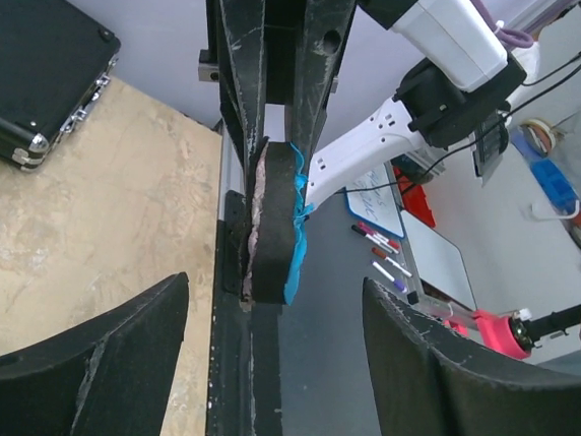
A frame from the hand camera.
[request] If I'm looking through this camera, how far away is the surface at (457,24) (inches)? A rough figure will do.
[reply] About 13 in.
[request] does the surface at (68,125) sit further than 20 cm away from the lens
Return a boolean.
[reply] True
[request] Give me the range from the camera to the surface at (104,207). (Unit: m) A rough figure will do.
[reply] About 0.54 m.
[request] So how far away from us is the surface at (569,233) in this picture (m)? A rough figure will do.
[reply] About 2.25 m.
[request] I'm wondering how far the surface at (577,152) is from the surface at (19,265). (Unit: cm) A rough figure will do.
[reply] About 296 cm.
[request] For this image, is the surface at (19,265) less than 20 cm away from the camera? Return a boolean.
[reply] False
